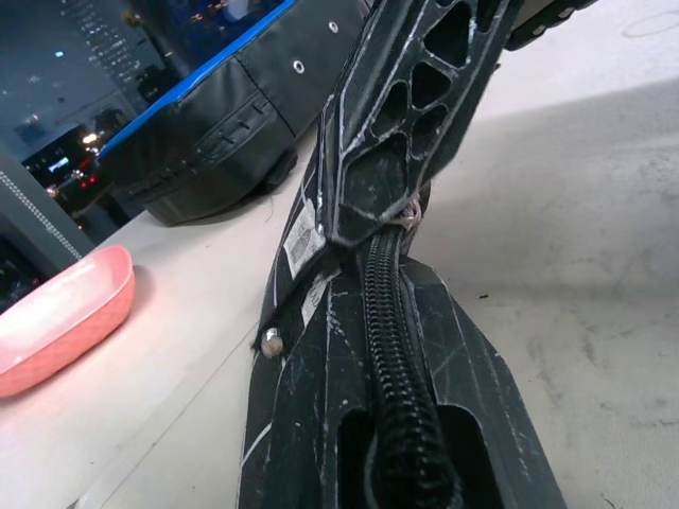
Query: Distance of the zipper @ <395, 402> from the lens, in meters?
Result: 0.06 m.
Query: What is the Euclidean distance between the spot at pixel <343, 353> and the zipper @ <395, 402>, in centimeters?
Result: 1 cm.
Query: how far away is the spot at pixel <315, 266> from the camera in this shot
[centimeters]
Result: 10 cm.
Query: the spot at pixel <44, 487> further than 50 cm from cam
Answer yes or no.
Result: No.
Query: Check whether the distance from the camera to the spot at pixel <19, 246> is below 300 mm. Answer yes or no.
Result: No.
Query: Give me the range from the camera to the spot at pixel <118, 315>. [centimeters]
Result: 32 cm.
